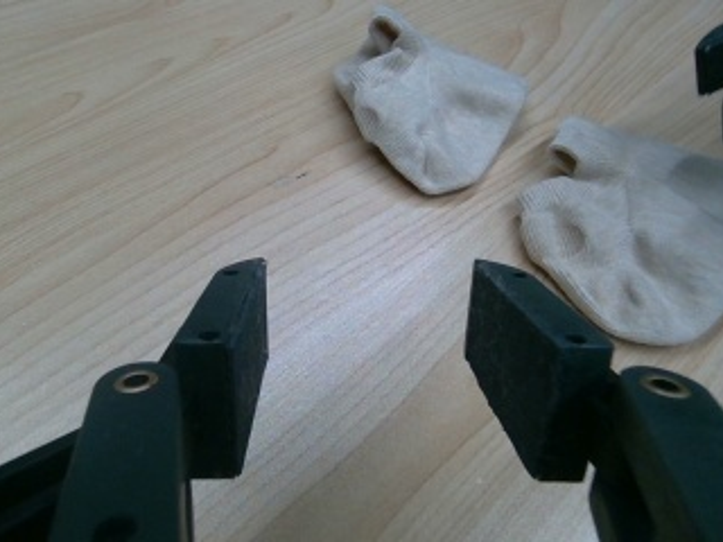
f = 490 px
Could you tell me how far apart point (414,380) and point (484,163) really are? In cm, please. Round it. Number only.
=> 11
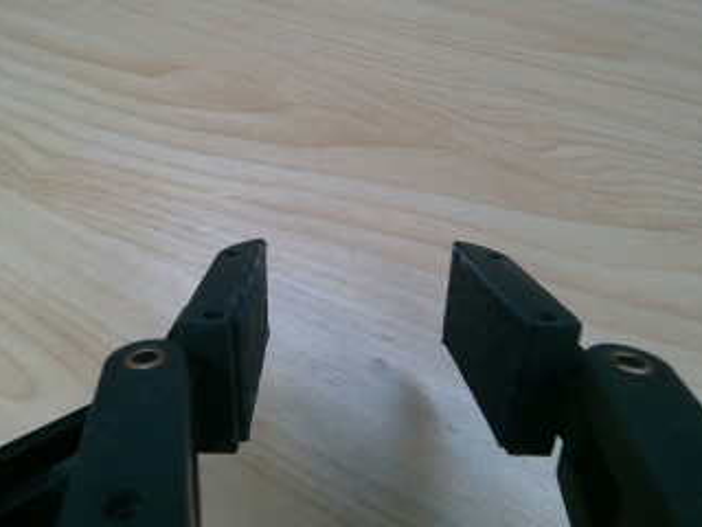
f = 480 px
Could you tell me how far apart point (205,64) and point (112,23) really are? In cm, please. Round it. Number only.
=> 6
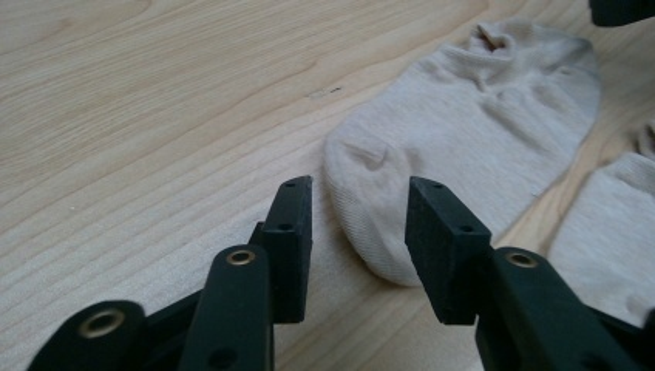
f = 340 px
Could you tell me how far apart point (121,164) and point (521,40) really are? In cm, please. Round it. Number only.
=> 21
